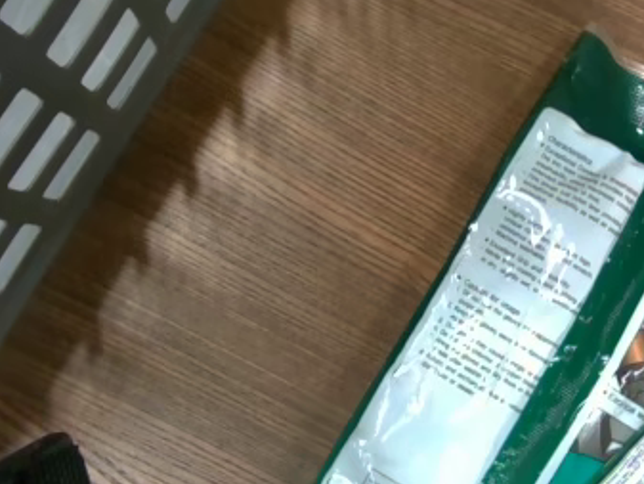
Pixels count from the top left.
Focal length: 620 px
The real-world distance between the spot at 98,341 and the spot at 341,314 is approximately 0.10m.
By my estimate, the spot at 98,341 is 0.27m from the camera.
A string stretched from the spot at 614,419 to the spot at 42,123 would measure 0.21m.
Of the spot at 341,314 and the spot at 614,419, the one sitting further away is the spot at 341,314.
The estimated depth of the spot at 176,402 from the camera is 0.26m.
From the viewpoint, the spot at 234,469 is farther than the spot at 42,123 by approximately 0.07m.
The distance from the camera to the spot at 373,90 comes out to 0.26m.
